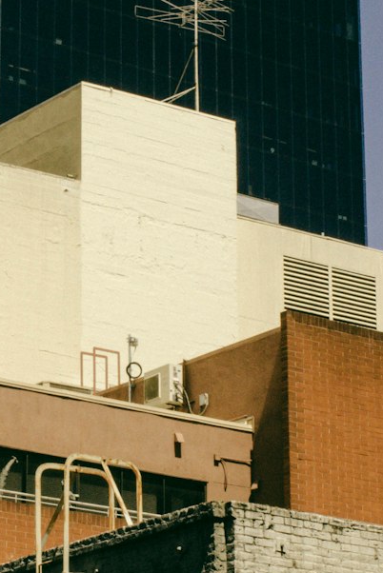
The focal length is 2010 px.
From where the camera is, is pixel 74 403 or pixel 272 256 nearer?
pixel 74 403

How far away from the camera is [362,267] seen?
62.7 meters

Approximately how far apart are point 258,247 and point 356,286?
15.5 feet

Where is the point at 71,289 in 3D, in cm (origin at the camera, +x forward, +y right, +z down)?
(5106, -304, 8)

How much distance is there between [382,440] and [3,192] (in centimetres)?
1313

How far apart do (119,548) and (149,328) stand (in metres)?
34.1

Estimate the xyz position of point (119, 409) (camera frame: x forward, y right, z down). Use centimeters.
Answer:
(4029, -144, 248)

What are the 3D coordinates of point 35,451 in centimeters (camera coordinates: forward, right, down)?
(3842, -299, 318)

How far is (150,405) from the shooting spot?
145 ft

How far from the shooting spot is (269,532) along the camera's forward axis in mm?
17692

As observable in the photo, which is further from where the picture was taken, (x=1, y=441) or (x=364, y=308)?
(x=364, y=308)

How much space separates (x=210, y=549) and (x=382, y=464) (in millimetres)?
24888

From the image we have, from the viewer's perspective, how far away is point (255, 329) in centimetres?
5719

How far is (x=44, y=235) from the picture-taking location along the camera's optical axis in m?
50.8

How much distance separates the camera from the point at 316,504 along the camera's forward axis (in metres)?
41.0

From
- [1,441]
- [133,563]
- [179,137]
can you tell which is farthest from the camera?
[179,137]

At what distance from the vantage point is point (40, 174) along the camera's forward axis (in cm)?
5134

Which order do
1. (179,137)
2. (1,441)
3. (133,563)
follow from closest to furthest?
1. (133,563)
2. (1,441)
3. (179,137)

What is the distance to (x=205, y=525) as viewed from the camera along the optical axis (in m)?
17.7

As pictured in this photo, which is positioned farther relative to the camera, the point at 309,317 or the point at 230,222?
the point at 230,222

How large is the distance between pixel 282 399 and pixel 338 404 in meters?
1.23

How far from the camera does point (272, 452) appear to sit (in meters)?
41.6

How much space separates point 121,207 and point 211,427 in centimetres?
1270
